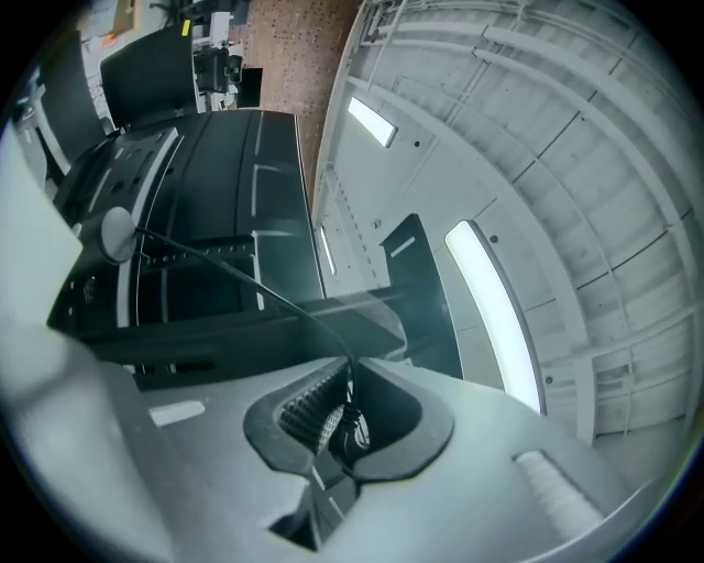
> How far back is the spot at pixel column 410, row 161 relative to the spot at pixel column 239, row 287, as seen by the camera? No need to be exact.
114 cm.
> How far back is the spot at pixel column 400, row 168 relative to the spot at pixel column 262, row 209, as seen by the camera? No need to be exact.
123 cm.
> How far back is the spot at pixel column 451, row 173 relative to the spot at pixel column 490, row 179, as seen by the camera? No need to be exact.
32 cm.
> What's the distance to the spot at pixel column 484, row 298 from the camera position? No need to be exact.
68 cm.
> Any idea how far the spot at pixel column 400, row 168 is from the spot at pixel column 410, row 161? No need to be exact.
15 cm.
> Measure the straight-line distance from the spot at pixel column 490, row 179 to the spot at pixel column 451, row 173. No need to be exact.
39 cm.
